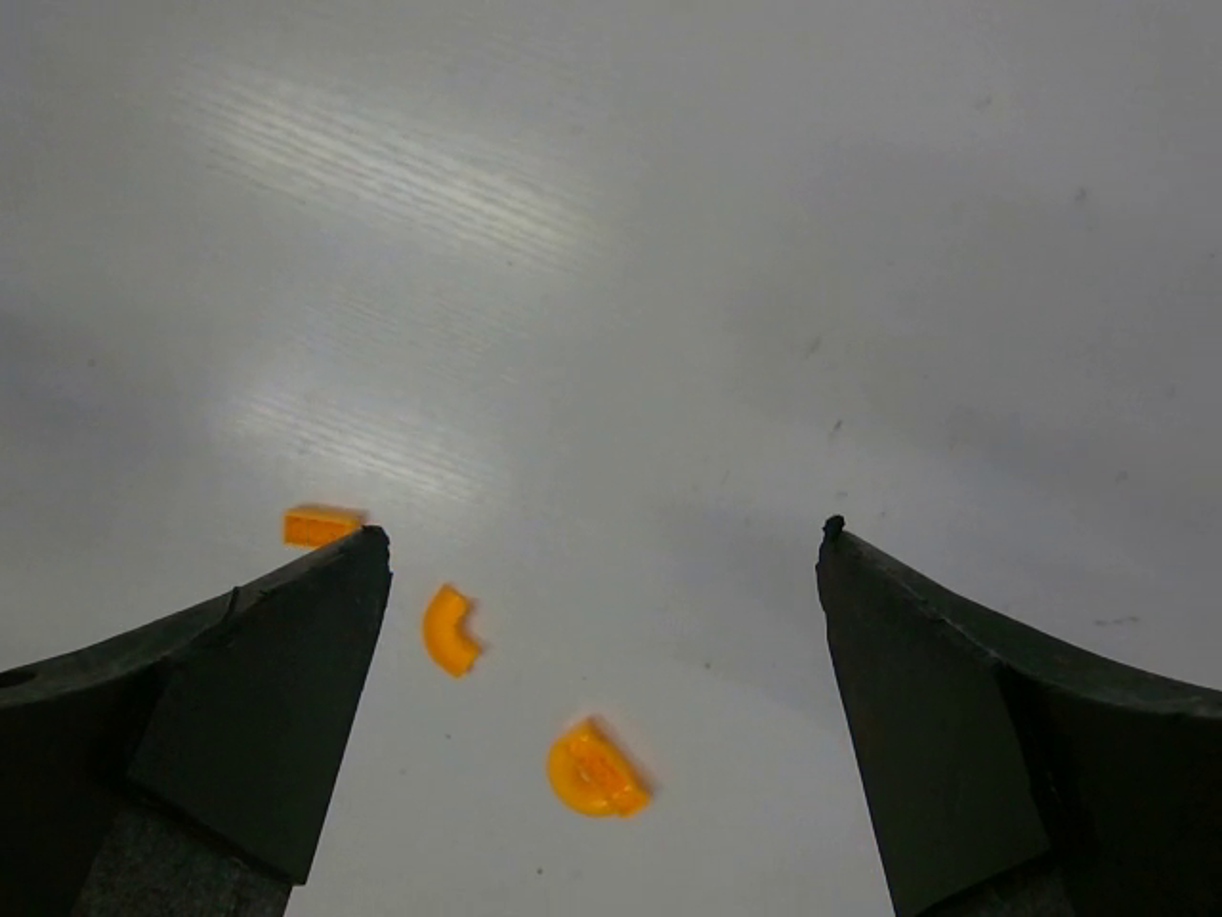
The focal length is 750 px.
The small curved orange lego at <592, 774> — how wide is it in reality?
approximately 5 centimeters

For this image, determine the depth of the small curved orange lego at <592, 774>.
approximately 35 centimeters

